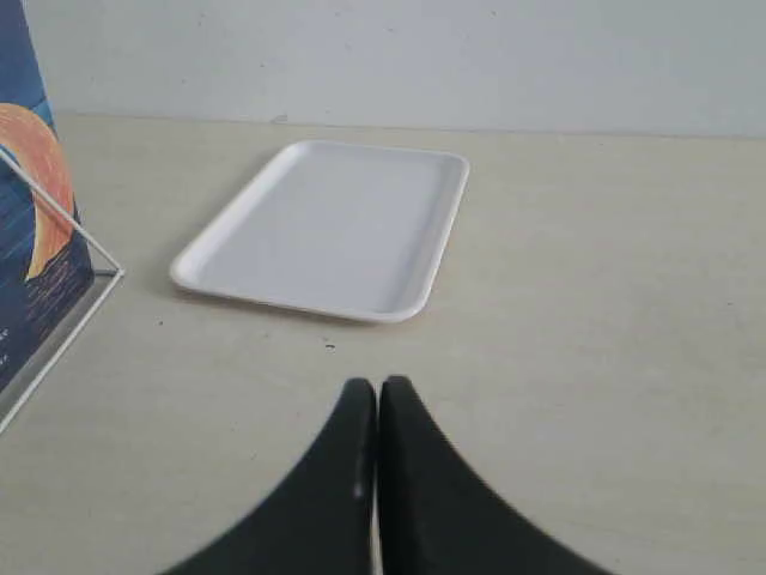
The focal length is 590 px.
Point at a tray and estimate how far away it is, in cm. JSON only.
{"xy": [329, 229], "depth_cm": 49.6}
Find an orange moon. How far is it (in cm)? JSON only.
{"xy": [41, 229], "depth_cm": 37.9}
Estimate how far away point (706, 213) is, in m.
0.508
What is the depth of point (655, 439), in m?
0.323
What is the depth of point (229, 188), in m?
0.563
